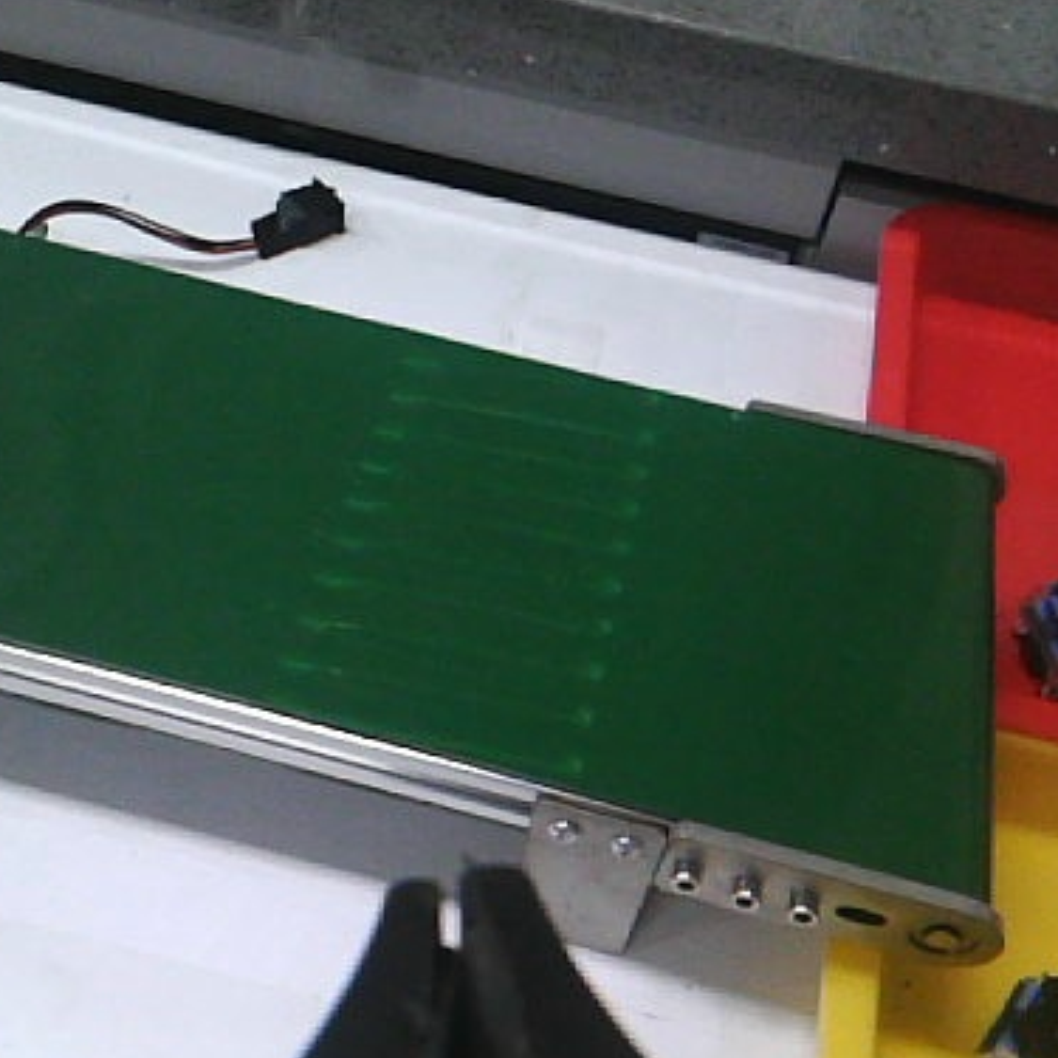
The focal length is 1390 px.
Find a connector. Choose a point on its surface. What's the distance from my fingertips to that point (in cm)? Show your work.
Where the fingertips would meet: pixel (480, 986), depth ≈ 11.7 cm
Connector: pixel (306, 215), depth ≈ 56.2 cm
Forward = object depth - fingertip depth = 56.2 - 11.7 = 44.5 cm
Right of the fingertips ≈ -5.9 cm
Down from the fingertips ≈ -18.9 cm
Total distance = √(forward² + right² + down²) = √(44.5² + (-5.9)² + (-18.9)²) = 48.7 cm
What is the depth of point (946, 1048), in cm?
37.6
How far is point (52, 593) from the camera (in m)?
0.360
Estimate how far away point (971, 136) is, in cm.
51.2
